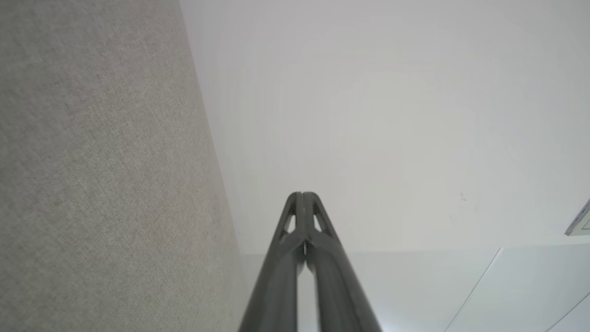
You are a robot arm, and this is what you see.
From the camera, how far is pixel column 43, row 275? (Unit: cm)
14.4
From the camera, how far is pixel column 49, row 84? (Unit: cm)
14.9
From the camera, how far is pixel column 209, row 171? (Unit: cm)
39.1
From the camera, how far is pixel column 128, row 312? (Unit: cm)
20.8
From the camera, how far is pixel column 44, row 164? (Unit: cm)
14.5
